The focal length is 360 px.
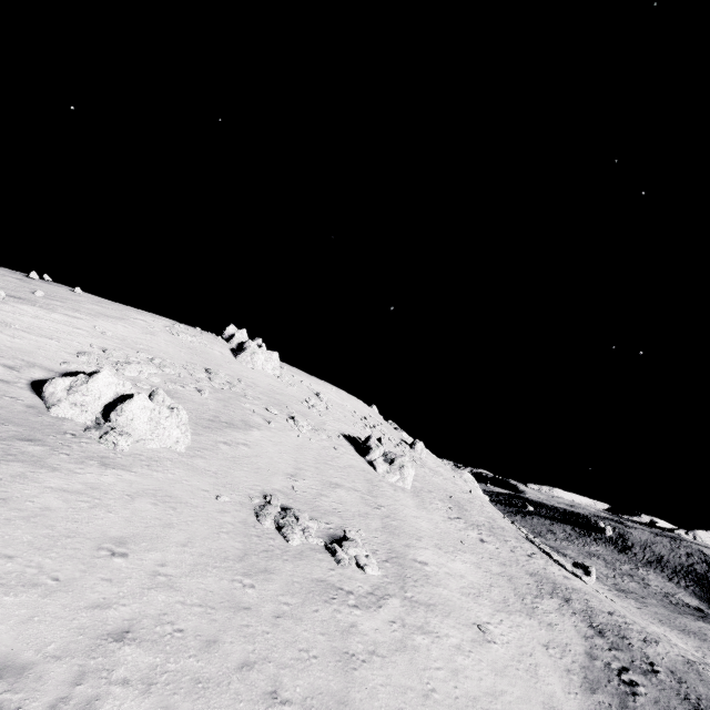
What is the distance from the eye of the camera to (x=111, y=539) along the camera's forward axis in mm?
11617

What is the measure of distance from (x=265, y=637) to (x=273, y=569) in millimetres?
3276

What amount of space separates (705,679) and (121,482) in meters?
33.3

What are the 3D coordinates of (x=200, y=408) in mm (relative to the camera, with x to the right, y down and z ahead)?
(-11457, 3983, 26281)

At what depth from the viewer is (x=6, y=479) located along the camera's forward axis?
11.9 m

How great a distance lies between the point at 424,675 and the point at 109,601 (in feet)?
35.5

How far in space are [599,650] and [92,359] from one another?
36.7 meters

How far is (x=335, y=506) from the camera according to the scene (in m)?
22.8

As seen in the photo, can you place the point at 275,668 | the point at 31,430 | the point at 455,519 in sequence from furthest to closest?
1. the point at 455,519
2. the point at 31,430
3. the point at 275,668

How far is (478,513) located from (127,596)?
3991cm

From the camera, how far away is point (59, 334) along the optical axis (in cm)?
2642

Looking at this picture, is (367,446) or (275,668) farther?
(367,446)

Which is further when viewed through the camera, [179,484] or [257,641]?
[179,484]

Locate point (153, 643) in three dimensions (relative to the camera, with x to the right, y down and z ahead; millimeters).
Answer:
(-5131, 7365, 9047)

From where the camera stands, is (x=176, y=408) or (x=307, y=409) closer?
(x=176, y=408)

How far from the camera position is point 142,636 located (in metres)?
9.10

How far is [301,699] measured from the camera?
9.55 metres

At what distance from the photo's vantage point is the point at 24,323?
83.5 feet

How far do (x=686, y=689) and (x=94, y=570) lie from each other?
2892cm

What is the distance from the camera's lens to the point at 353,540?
1888cm

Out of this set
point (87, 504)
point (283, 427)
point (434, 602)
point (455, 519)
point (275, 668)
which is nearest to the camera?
point (275, 668)

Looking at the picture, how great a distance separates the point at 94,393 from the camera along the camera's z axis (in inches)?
701

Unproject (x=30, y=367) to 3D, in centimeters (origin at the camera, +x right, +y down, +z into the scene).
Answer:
(-1834, 72, 2006)
